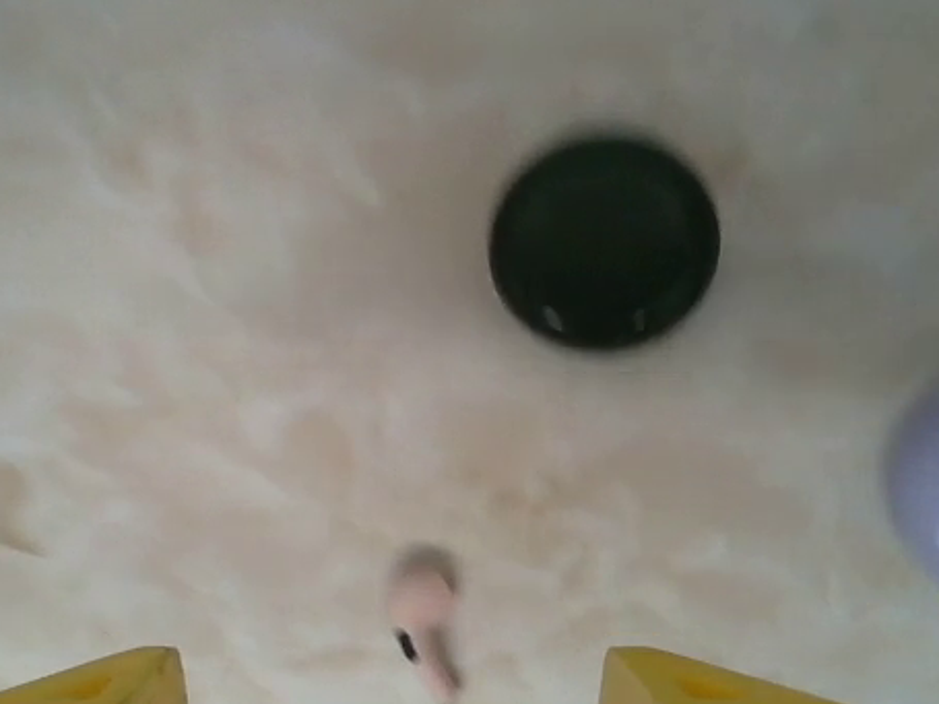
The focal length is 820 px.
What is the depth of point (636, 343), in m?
0.173
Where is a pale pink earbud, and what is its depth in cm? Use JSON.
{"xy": [422, 589], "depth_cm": 19.8}
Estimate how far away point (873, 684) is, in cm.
17.2
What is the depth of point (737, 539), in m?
0.180
